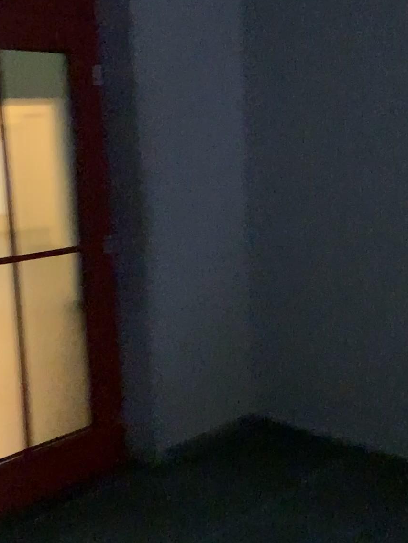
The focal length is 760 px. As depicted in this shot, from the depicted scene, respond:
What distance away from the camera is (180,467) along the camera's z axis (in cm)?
371

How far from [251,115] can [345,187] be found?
0.67 metres

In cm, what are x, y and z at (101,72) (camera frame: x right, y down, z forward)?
(-46, -90, 343)

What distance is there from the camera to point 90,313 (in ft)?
11.7

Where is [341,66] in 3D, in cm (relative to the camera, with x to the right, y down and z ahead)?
(63, -94, 348)

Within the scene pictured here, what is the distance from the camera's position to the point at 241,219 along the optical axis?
4.03 meters

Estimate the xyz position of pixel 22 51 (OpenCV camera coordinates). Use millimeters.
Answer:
(-759, -920, 3173)

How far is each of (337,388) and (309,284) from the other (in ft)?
1.73

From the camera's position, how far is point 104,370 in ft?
11.9

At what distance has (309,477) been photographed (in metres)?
3.53

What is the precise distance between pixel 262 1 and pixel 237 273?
138cm

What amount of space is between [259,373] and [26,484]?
1.38 meters

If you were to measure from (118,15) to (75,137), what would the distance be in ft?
1.88

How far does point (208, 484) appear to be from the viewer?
3.51 m

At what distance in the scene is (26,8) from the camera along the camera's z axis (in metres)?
3.17

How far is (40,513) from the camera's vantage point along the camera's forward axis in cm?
327

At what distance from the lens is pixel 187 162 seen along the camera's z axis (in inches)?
148
